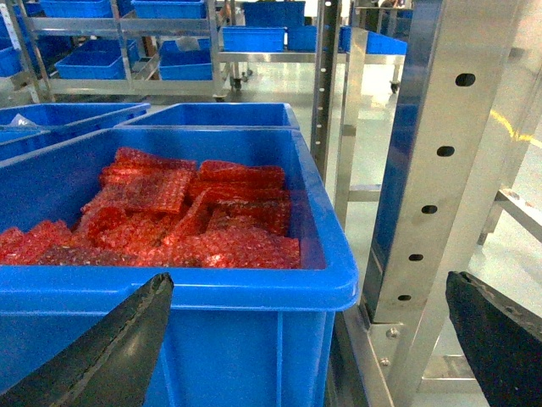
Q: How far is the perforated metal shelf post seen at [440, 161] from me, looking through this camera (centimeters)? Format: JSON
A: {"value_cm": 24.8}
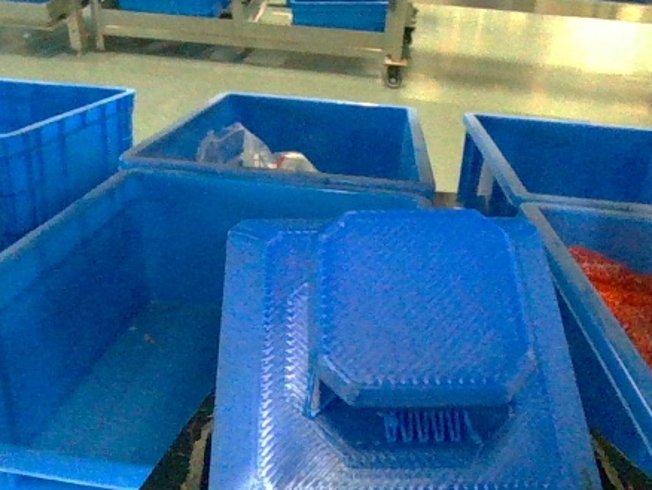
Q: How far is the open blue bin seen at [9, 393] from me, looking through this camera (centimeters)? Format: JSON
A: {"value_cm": 42.2}
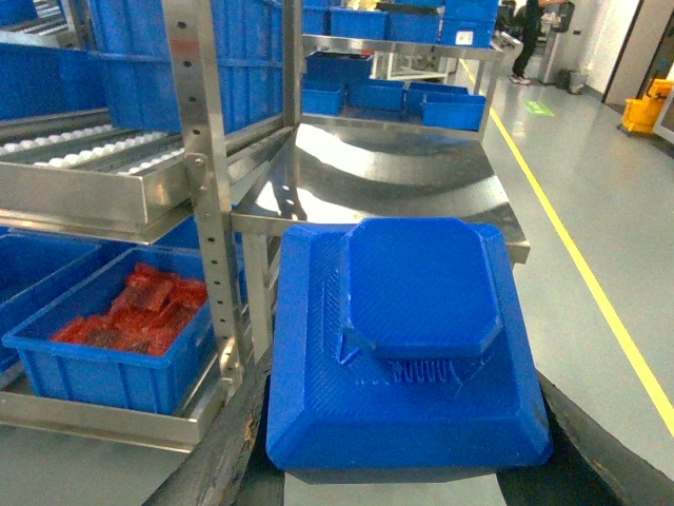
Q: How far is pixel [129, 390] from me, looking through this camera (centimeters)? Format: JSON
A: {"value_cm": 87.4}
